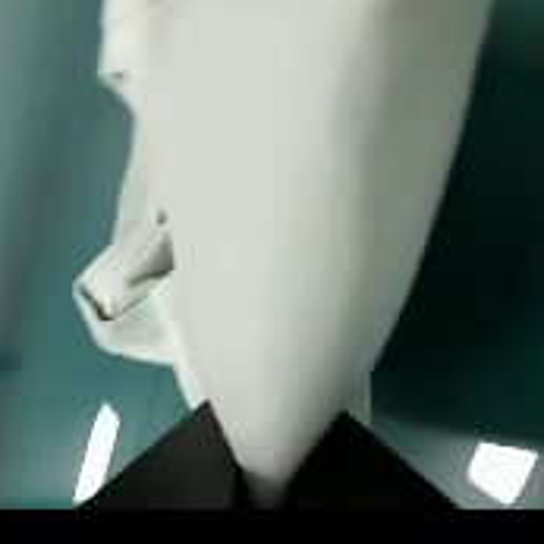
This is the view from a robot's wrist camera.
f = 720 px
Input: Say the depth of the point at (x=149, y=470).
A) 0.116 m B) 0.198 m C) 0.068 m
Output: A)
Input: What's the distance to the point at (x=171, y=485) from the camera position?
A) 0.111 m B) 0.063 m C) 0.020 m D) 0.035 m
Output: A)
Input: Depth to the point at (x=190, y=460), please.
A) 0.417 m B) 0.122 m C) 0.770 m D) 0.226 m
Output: B)
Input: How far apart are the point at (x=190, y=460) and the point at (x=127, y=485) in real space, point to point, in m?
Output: 0.013 m.
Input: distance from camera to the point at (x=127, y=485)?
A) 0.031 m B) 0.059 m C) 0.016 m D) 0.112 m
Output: D)
